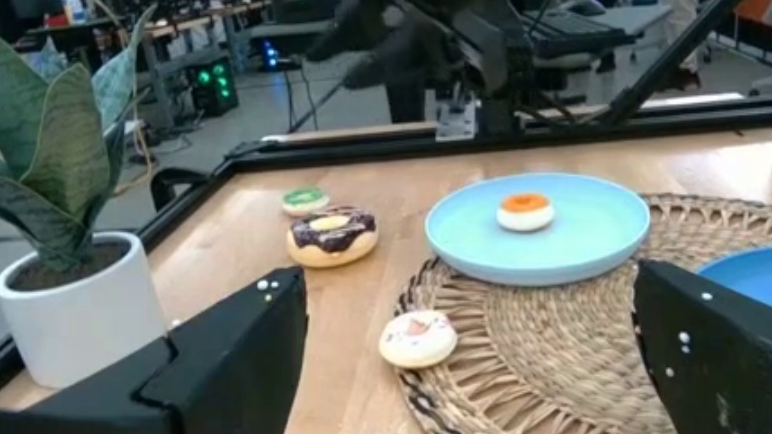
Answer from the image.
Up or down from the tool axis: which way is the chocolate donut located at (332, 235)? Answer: For pointing at the chocolate donut located at (332, 235), the required vertical shift in the tool frame is down.
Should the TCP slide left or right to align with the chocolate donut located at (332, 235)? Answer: Should be left.
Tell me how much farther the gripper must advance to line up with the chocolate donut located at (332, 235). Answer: About 36.5 centimetres, forward only.
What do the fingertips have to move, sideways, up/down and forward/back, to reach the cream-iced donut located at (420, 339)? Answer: Roughly 0.6 centimetres to the left, 16.4 centimetres down and 20.9 centimetres forward.
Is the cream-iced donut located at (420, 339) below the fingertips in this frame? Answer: Yes.
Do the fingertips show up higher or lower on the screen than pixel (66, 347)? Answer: In the 2D image, the fingertips appear higher than pixel (66, 347).
